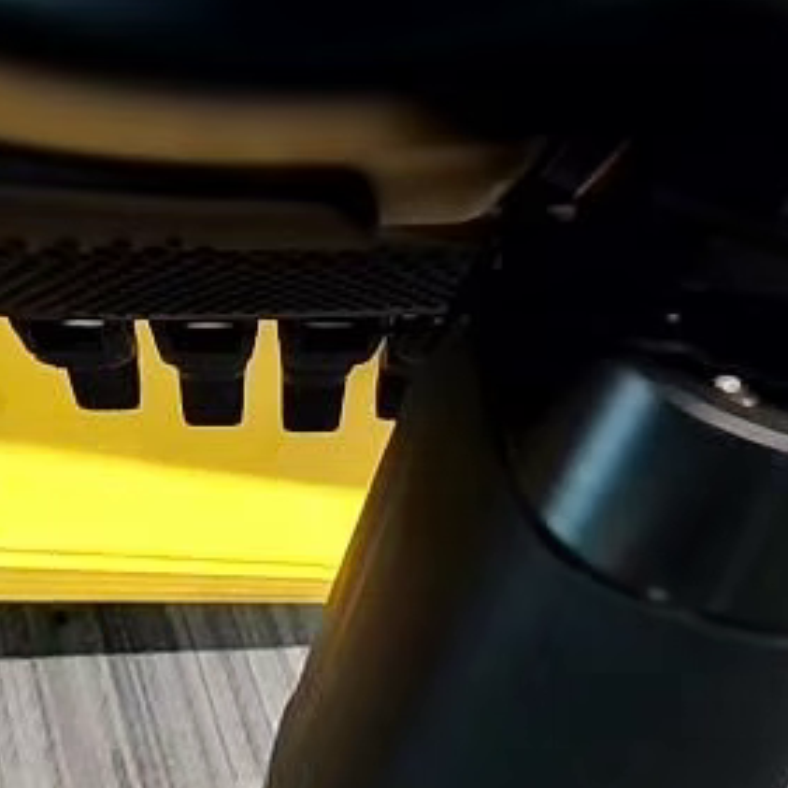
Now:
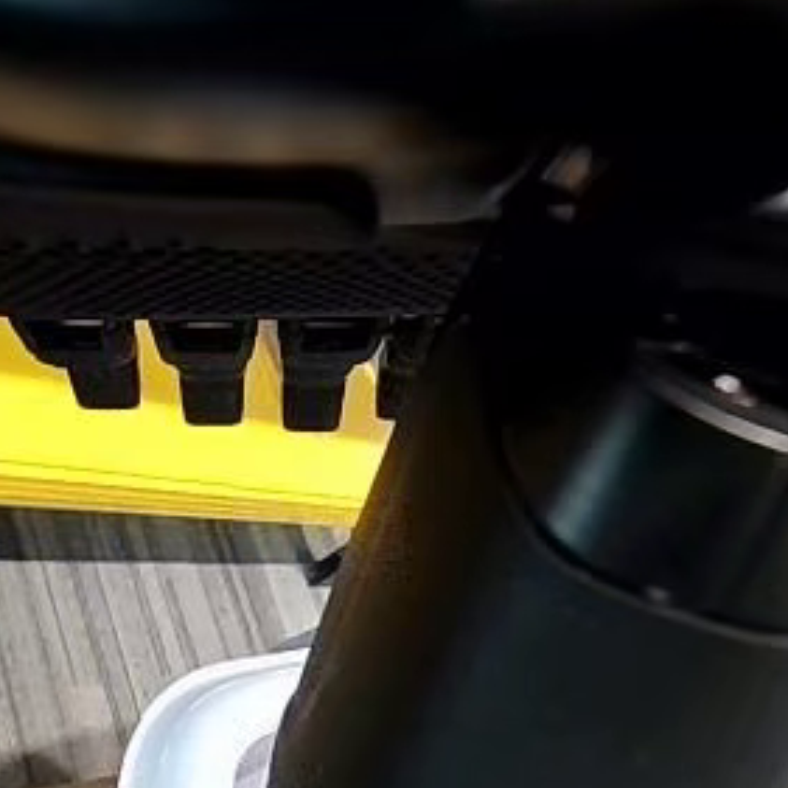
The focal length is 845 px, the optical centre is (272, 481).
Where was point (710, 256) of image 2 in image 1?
on the gripper
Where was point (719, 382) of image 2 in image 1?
on the gripper
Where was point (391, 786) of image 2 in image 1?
on the gripper
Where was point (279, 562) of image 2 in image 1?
hidden
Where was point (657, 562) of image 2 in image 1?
on the gripper
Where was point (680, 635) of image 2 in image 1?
on the gripper
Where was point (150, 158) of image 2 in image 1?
on the gripper
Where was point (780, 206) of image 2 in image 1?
on the gripper
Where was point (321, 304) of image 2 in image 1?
on the gripper
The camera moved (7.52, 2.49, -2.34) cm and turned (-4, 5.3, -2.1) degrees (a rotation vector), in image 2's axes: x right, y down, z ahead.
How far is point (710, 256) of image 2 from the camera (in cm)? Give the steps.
In image 1: it moves with the camera, so can't triangulate
Depth by eye ≈ 6.8 cm
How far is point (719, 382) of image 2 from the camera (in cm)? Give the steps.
In image 1: it moves with the camera, so can't triangulate
Depth by eye ≈ 6.6 cm
